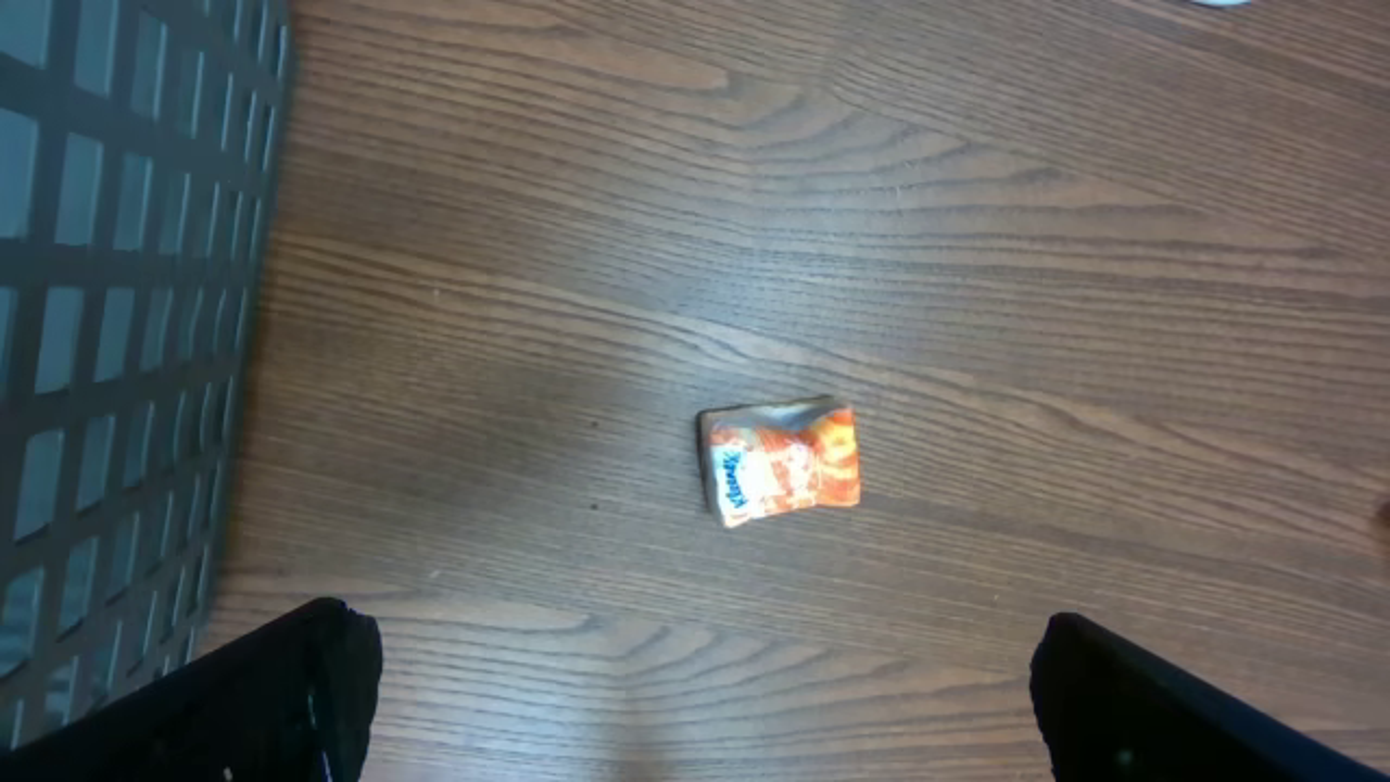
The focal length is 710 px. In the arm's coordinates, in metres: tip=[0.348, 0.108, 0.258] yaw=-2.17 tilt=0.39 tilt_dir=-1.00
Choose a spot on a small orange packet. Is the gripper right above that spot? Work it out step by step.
Small orange packet: at (778, 448)
Going straight down, the gripper lands at: (614, 407)
Gap right in the image ~ 0.077 m
Gap up in the image ~ -0.017 m
Image right, in the arm's axes = (cos(yaw), sin(yaw)) = (cos(-2.17), sin(-2.17)) = (-0.564, -0.826)
Image up, in the arm's axes = (-sin(yaw), cos(yaw)) = (0.826, -0.564)
Move = gap right * image right + gap up * image up = 0.077 * (-0.564, -0.826) + (-0.017) * (0.826, -0.564) = (-0.057, -0.054) m
Goal = tip + move = (0.348, 0.108) + (-0.057, -0.054) = (0.291, 0.054) m
Length of the move = sqrt((-0.057)**2 + (-0.054)**2) = 0.079 m
Lined up (within 0.02 m)? 0.079 >= 0.02, so no
